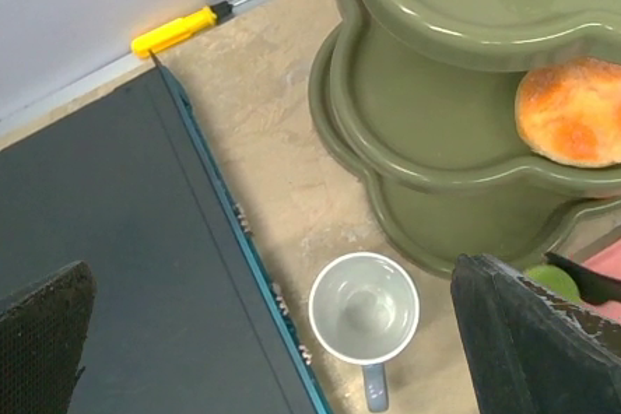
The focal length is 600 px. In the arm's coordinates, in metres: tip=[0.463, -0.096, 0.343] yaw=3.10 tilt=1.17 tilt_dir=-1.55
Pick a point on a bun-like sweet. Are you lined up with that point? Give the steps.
Bun-like sweet: at (582, 106)
Where the gripper would land if it went straight down: (361, 334)
Error right in the image ~ 0.123 m
Error up in the image ~ 0.104 m
Image right, in the arm's axes = (cos(yaw), sin(yaw)) = (cos(3.10), sin(3.10)) = (-0.999, 0.042)
Image up, in the arm's axes = (-sin(yaw), cos(yaw)) = (-0.042, -0.999)
Move = error right * image right + error up * image up = 0.123 * (-0.999, 0.042) + 0.104 * (-0.042, -0.999) = (-0.127, -0.099) m
New position = tip + move = (0.463, -0.096) + (-0.127, -0.099) = (0.336, -0.195) m
Distance to move = sqrt((-0.127)**2 + (-0.099)**2) = 0.161 m
Lined up (within 0.02 m)? 0.161 >= 0.02, so no
